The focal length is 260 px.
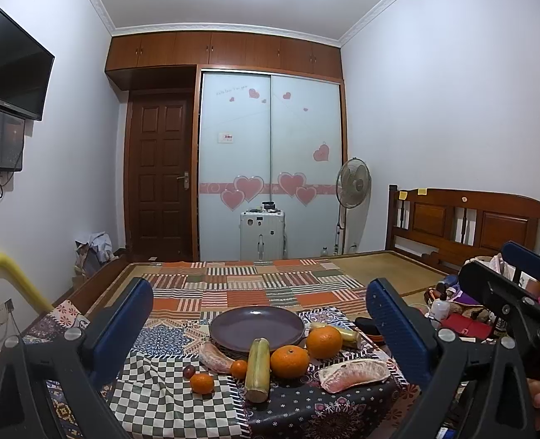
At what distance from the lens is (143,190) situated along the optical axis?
2747 millimetres

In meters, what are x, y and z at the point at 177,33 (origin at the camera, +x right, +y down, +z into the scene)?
(-0.942, -1.922, 2.005)

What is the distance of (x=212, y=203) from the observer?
7.806ft

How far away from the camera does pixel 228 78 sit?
2.252m

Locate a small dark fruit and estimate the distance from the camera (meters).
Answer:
(189,371), 0.350 meters

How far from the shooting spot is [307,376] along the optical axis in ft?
1.186

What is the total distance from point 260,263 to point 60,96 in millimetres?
1897

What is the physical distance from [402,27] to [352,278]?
1928 mm

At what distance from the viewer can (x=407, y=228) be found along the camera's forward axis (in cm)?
168.8

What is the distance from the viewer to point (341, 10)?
1.744m

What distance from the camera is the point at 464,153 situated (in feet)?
3.729

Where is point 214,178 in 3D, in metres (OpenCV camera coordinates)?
(-0.522, -0.386, 2.357)

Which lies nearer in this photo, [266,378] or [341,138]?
[266,378]

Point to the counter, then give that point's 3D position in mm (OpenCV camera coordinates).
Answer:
(185,413), at (-113, 272, 265)

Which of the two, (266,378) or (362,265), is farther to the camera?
(362,265)

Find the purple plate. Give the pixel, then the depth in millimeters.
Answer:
(257,328), 519 millimeters

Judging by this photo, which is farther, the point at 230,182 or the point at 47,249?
the point at 230,182

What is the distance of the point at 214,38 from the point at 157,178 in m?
1.712

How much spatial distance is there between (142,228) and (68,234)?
1257mm

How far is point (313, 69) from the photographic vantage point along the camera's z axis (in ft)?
7.822
